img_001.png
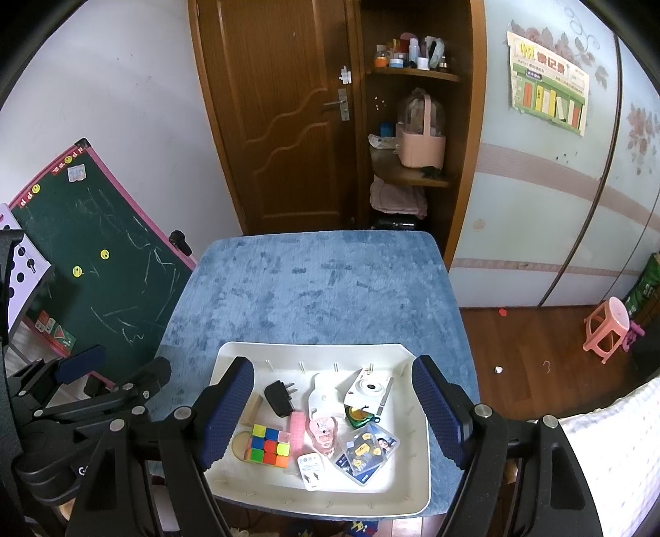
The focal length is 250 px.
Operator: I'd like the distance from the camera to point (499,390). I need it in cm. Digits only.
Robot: 92.4
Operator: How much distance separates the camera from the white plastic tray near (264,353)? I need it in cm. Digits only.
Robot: 38.8
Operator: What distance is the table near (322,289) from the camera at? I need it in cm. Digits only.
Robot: 54.3
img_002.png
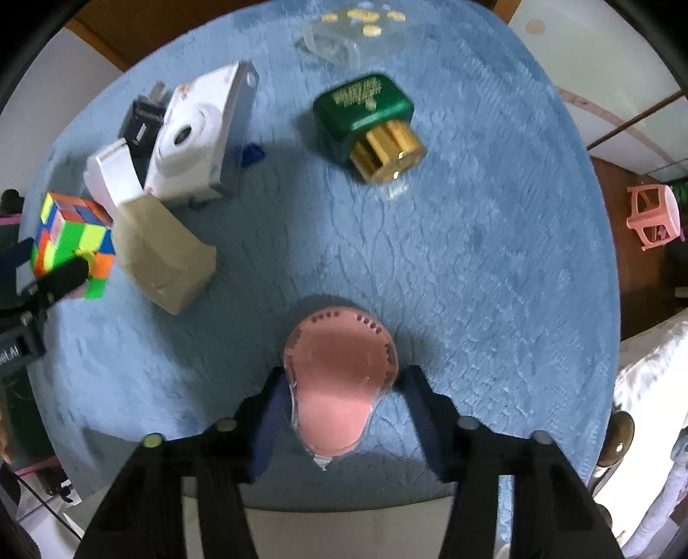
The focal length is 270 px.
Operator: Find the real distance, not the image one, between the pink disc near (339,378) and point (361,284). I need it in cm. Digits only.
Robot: 4.2
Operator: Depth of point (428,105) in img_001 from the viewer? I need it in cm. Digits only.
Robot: 66.7
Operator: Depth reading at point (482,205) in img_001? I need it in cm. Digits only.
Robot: 78.7
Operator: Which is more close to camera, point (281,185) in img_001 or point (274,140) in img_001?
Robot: point (274,140) in img_001
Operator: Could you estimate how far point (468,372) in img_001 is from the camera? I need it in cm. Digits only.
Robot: 38.7
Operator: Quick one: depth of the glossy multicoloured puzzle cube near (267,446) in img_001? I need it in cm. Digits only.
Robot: 28.7
